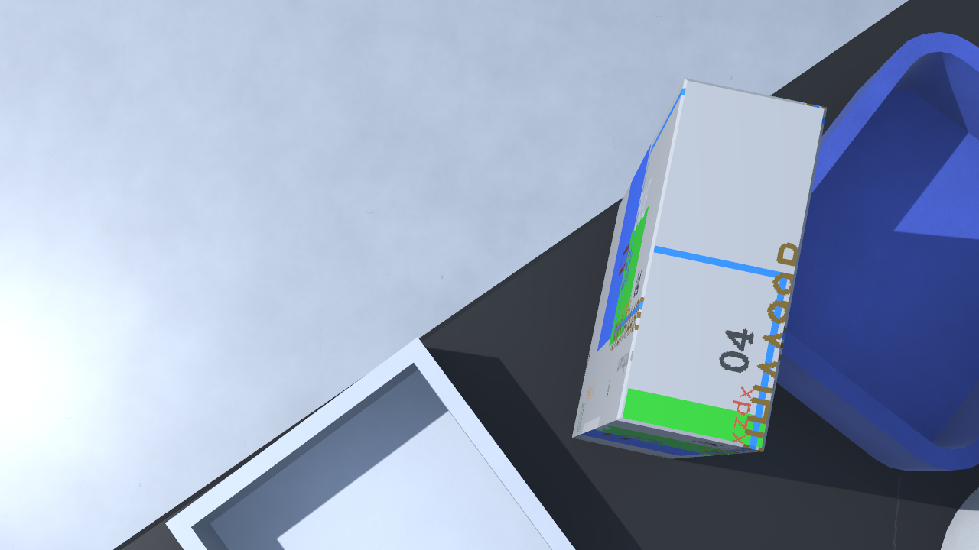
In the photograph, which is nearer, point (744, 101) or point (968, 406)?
point (744, 101)

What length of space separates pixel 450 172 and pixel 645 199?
78.8 cm

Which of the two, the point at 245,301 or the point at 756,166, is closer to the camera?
the point at 756,166

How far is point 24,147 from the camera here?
1188 mm

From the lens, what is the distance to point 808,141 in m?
0.355

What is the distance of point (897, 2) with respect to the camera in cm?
120.9

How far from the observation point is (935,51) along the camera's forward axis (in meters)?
0.487

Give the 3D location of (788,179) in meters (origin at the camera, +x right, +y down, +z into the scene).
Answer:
(0.075, -0.024, 0.353)

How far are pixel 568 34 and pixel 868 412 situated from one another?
2.553 feet

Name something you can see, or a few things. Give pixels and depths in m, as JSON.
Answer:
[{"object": "bin", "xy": [896, 264], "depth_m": 0.524}]

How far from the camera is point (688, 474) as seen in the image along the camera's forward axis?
0.516m

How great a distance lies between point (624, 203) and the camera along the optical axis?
1.637ft

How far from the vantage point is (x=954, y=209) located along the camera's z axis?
527mm

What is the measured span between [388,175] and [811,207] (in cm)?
69.2

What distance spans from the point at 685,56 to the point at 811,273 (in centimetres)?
70.4

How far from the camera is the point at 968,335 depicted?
1.709ft

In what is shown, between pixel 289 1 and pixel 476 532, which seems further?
pixel 289 1

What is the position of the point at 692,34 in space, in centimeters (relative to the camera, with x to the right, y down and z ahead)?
(17.3, -20.5, 120.4)
